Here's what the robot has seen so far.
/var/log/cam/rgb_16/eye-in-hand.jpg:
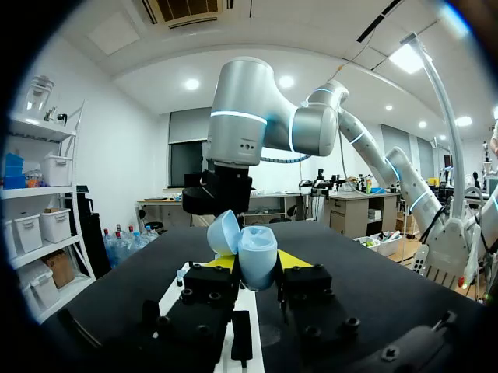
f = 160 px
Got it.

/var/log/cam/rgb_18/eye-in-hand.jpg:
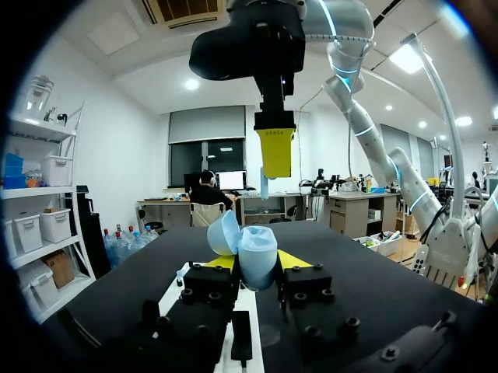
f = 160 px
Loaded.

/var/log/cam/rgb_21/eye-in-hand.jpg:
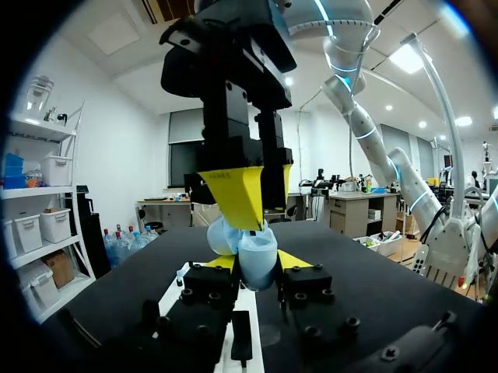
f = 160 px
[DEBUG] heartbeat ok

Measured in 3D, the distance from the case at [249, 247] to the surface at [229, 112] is 0.075 meters.
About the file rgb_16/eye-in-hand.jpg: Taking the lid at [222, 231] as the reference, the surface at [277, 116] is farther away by 0.171 meters.
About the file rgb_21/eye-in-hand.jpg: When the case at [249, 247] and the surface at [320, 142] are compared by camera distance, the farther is the surface at [320, 142].
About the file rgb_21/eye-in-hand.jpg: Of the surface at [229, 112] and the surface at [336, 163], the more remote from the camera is the surface at [336, 163].
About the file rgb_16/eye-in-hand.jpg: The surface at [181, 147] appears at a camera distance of 3.001 meters.
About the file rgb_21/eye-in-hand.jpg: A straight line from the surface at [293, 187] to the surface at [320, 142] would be 1.053 meters long.
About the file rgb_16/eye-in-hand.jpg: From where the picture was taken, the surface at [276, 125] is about 0.288 meters away.
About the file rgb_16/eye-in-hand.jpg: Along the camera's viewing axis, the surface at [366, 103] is 2.239 meters out.
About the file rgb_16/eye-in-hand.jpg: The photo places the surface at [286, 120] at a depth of 0.284 meters.
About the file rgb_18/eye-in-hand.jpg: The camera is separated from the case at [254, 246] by 0.100 meters.
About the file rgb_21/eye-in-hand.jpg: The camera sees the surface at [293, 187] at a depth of 2.984 meters.
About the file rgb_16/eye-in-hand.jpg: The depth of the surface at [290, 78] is 1.954 meters.
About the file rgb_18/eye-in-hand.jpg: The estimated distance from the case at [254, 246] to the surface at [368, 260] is 0.357 meters.
